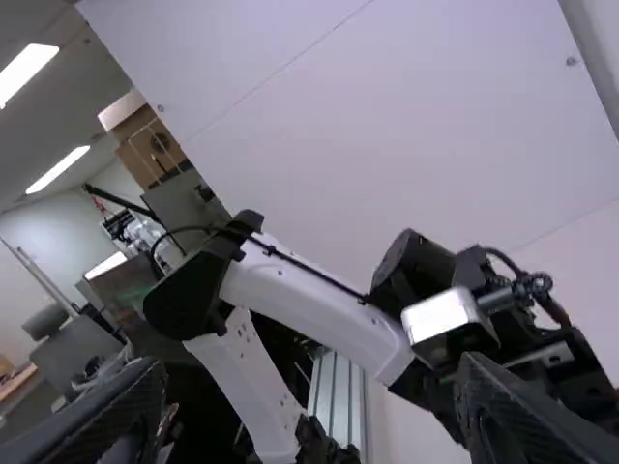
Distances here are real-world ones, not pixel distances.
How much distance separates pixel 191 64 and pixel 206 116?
0.348 feet

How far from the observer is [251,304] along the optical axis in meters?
0.345

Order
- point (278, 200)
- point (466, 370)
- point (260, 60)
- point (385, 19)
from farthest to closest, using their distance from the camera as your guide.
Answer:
point (278, 200) > point (260, 60) > point (385, 19) > point (466, 370)

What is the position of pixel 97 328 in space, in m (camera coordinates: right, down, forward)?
(-1.349, 0.580, 2.376)

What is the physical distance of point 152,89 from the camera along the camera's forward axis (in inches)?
31.56

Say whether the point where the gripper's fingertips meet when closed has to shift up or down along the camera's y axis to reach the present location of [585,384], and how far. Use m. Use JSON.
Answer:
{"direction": "down", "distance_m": 0.051}

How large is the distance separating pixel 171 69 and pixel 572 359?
32.72 inches

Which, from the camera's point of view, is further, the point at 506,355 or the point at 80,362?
the point at 80,362

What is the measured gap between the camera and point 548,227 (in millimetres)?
812

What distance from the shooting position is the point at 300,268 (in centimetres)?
35.3

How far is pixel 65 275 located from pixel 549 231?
444.4 centimetres

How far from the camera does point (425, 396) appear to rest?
13.09 inches

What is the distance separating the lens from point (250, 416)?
420 mm

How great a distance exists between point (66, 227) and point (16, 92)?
195.7cm

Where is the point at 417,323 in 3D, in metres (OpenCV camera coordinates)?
(0.060, 0.049, 0.212)

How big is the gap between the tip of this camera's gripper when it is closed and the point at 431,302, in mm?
137

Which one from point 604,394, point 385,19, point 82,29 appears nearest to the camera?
point 604,394

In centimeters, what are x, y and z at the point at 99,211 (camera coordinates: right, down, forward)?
(-249.6, -29.8, 444.4)

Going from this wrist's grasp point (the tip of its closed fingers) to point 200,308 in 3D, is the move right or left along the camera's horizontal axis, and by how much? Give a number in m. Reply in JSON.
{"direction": "left", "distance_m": 0.101}

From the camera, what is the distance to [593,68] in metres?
0.722

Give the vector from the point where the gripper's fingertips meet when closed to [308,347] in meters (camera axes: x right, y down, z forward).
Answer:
(-0.007, 0.228, 0.803)

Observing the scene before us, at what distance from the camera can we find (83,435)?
0.206 ft

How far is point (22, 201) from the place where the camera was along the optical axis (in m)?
3.913

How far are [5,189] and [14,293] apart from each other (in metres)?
1.011

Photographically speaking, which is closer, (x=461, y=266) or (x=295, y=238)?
(x=461, y=266)

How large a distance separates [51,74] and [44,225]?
1.910 m

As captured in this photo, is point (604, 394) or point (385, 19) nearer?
point (604, 394)
